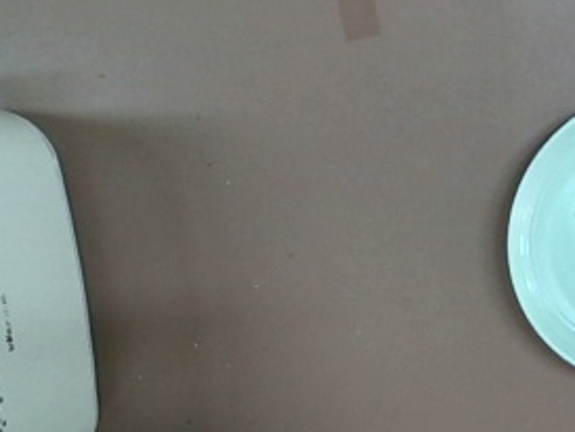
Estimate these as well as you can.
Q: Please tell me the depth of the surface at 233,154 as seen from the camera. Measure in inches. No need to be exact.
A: Around 22 in.
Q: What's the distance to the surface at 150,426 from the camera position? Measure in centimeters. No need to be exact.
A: About 60 cm from the camera.
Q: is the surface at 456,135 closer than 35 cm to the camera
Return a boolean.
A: false
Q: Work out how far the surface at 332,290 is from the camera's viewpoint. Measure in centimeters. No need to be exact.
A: Depth: 57 cm.
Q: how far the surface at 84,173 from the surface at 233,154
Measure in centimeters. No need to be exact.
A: It's about 10 cm.
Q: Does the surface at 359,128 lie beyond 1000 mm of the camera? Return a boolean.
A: false
